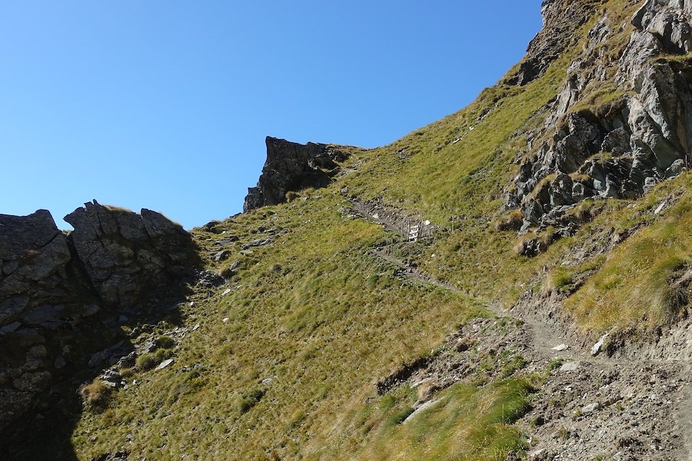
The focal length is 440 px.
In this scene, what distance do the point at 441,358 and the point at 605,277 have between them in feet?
22.9

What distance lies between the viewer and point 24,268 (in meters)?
40.3

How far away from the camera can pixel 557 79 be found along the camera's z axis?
185 feet

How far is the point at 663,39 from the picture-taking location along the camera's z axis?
2589 centimetres

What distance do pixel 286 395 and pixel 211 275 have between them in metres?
27.0

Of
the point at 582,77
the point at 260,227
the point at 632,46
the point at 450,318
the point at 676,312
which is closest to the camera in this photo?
the point at 676,312

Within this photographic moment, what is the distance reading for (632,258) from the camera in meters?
15.7

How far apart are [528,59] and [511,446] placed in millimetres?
72770

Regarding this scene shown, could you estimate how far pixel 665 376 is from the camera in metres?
9.98

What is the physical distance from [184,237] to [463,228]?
34.3 meters

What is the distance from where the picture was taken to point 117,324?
40688mm

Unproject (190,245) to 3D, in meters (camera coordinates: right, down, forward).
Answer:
(-18.59, 1.78, 53.31)

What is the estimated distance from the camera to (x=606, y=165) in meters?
24.8

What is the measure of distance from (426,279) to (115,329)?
28.6 m

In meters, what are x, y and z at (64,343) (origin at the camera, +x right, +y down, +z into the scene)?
(-23.73, 9.52, 37.50)

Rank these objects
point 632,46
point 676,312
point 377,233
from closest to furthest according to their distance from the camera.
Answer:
point 676,312
point 632,46
point 377,233

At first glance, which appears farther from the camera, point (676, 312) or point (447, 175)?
point (447, 175)

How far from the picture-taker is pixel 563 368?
12742mm

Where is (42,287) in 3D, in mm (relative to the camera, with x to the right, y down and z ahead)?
(-27576, 5153, 40375)

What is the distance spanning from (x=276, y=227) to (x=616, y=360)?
48919 millimetres

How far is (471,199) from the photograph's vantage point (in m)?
40.1

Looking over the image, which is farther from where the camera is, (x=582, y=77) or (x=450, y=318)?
(x=582, y=77)
